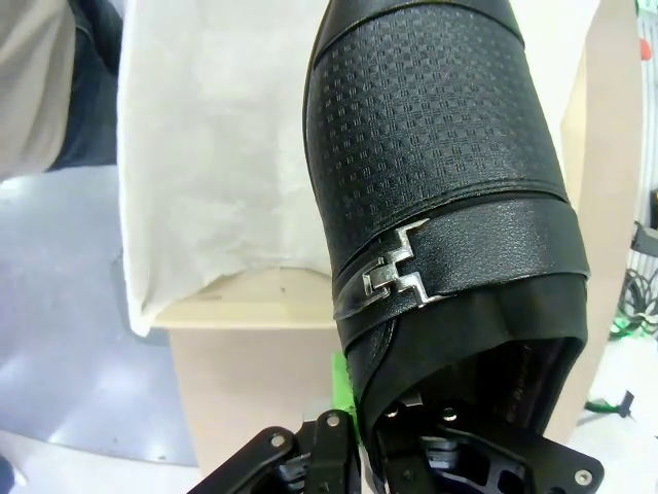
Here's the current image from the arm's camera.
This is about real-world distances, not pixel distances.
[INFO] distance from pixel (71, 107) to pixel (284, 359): 37.4 centimeters
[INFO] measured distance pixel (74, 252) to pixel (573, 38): 149.7 centimeters
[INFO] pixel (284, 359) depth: 39.2 centimeters
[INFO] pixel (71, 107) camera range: 31.2 centimeters
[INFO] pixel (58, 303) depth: 118.4 centimeters
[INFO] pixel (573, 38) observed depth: 29.0 centimeters
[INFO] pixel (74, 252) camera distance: 113.5 centimeters
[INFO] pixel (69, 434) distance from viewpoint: 139.4 centimeters
